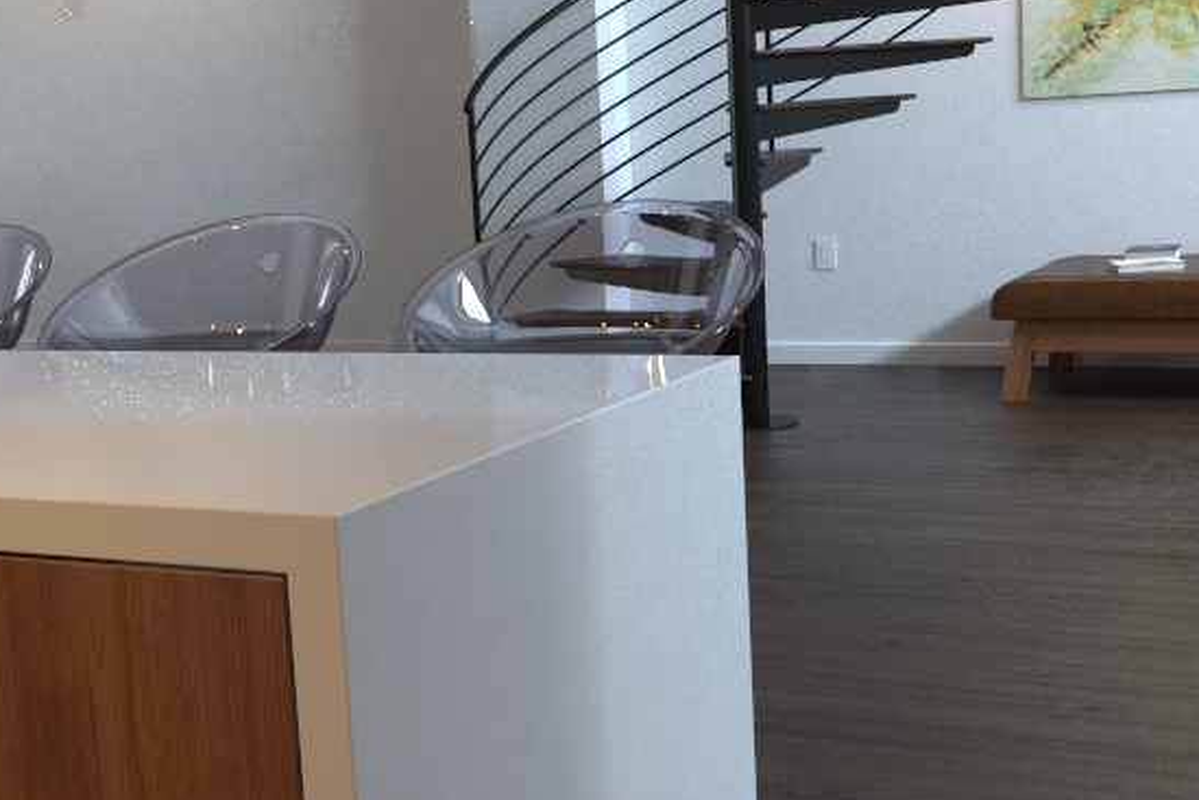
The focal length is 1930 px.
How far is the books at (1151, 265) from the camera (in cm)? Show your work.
Edges: (1109, 267), (1184, 263)
Physical size ≈ 26.6 cm
Size in the image = √((1184 - 1109)² + (267 - 263)²) = 75 px
Depth = focal length · physical size / size in the image = 1930 · 26.6 / 75 = 684.5 cm
